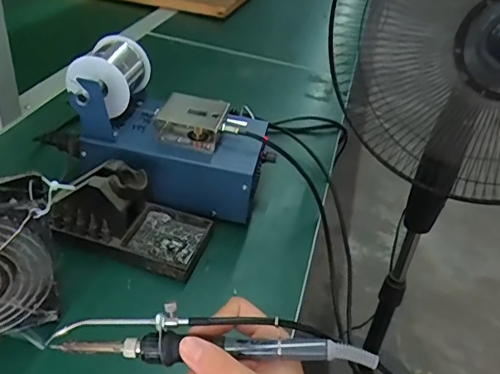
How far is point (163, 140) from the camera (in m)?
0.47
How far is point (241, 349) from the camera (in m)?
0.30
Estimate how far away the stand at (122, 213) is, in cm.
46.8
